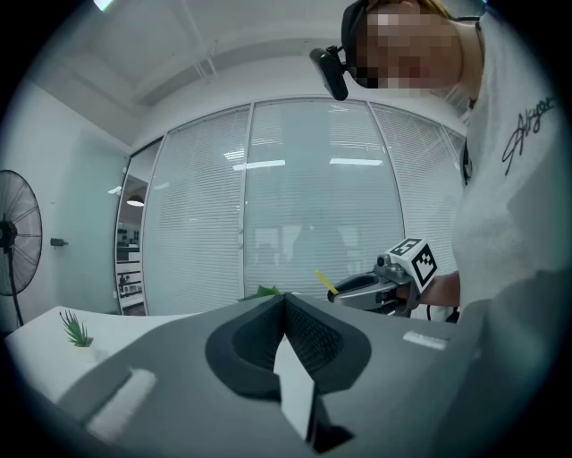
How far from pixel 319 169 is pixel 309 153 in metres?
0.149

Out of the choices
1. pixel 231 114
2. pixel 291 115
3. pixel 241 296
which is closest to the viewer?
pixel 241 296

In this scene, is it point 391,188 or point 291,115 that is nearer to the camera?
point 391,188

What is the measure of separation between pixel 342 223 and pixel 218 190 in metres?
0.899

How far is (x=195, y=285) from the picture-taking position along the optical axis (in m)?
0.834

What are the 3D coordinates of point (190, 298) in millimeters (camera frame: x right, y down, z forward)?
(-724, 532, 824)

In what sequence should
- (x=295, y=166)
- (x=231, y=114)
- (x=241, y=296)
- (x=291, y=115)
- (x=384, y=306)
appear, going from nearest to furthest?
1. (x=384, y=306)
2. (x=241, y=296)
3. (x=295, y=166)
4. (x=291, y=115)
5. (x=231, y=114)

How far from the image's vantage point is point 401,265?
7.19 inches

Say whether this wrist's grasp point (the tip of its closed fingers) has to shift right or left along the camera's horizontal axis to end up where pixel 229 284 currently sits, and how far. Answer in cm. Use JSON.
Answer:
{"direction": "left", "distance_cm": 38.6}

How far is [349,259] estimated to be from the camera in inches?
30.12

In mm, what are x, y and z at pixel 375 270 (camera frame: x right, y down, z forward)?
(181, 87, 238)

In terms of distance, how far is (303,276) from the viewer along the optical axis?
0.777m

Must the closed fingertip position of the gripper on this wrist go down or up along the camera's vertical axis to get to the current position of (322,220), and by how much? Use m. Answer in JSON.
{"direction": "up", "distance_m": 0.100}

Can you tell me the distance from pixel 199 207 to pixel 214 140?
634 millimetres

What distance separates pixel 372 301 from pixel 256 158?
1.037 m

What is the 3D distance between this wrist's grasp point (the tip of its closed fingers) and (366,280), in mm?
203

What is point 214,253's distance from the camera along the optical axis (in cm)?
85.2

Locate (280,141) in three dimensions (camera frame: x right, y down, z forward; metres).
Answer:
(-0.050, -0.655, 0.920)

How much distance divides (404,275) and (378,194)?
0.820 m

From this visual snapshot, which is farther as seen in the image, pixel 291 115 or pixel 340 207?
pixel 291 115

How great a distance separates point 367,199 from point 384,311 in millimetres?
784

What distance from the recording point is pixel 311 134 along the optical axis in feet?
2.970

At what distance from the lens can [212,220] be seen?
89.1cm

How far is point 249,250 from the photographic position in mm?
830

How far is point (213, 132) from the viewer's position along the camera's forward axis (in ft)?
3.377

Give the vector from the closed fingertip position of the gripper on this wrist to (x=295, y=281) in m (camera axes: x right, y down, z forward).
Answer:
(0.044, 0.268, 0.668)

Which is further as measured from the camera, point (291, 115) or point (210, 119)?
point (210, 119)
